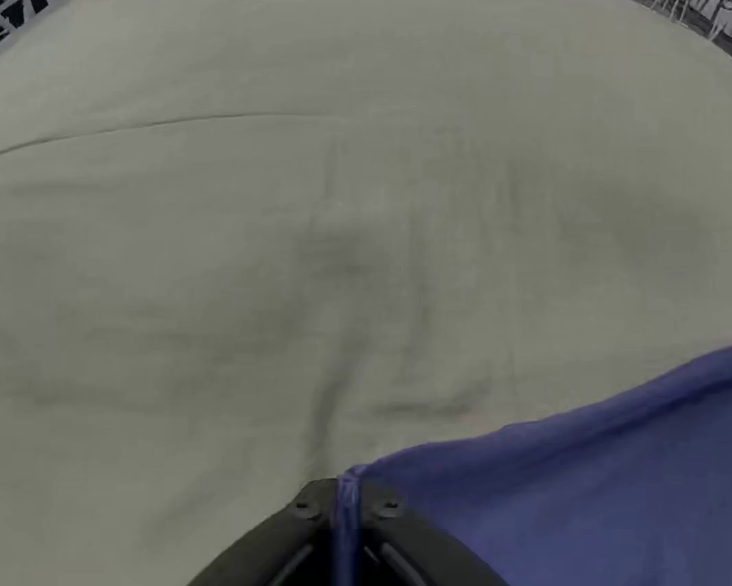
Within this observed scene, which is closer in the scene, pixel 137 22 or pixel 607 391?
pixel 607 391

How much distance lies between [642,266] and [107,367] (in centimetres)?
32.5

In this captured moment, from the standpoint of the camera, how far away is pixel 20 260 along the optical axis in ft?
0.63

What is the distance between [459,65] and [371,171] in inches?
7.56

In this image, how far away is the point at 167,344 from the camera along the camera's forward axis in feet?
0.56

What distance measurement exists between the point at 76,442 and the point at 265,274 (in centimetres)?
12.9

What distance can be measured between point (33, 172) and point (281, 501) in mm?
319

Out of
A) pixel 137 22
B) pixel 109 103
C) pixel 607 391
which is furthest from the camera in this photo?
pixel 137 22

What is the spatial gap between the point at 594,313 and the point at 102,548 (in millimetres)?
277

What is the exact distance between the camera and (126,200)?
219 mm

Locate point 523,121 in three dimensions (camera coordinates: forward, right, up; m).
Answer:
(0.290, 0.132, 0.143)

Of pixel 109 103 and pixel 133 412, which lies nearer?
pixel 133 412

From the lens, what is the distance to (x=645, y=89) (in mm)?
379

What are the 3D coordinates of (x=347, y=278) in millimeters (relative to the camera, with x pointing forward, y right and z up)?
(199, -10, 7)

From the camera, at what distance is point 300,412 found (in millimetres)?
162

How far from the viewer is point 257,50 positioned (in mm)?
332

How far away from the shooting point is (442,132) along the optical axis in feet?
0.89

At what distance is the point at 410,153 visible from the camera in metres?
0.25

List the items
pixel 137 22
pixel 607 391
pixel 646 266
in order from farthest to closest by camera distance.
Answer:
pixel 137 22, pixel 646 266, pixel 607 391

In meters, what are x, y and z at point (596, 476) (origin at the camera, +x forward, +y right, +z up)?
(0.126, 0.093, -0.071)

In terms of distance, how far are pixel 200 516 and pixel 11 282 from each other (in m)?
0.20

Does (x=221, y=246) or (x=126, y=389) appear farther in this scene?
(x=221, y=246)

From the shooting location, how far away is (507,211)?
233 mm
